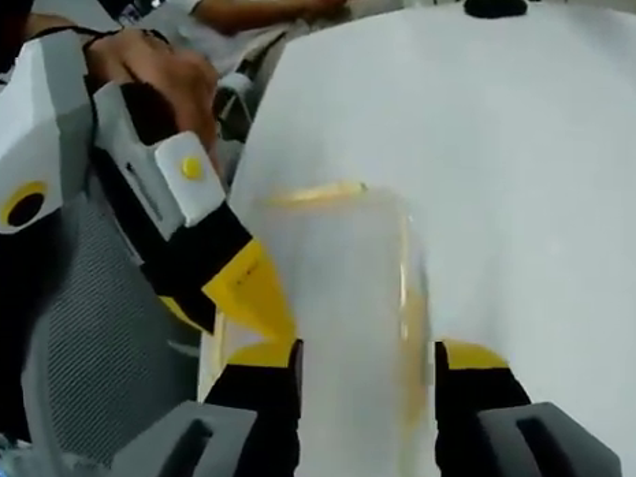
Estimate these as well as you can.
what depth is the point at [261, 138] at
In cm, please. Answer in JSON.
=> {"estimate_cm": 32.8}
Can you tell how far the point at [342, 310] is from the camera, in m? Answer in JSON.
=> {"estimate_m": 0.205}
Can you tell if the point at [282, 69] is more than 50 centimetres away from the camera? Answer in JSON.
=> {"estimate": false}
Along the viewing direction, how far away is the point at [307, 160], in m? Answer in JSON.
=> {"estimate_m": 0.279}
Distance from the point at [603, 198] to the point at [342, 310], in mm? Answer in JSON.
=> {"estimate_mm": 224}
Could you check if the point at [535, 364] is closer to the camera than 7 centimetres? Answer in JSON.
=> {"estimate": false}
